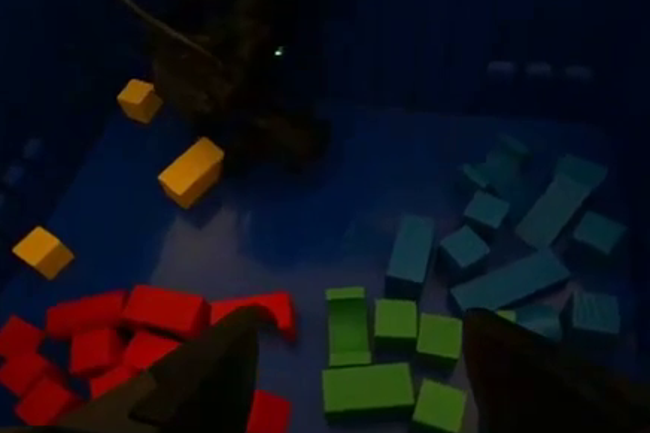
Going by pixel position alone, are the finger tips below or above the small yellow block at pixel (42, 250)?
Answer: below
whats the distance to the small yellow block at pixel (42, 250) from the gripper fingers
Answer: about 0.391 m
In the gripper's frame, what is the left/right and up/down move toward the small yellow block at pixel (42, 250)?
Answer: 0.251 m left; 0.089 m down
